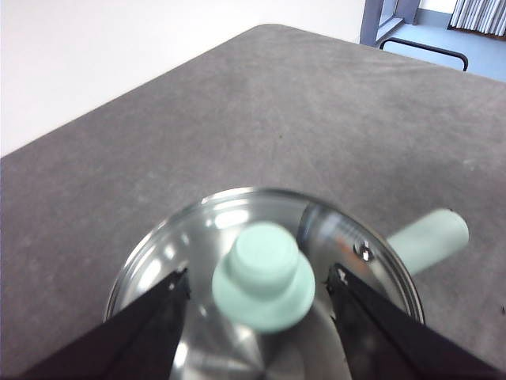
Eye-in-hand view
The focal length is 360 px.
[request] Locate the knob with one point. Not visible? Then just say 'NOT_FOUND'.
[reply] (x=263, y=275)
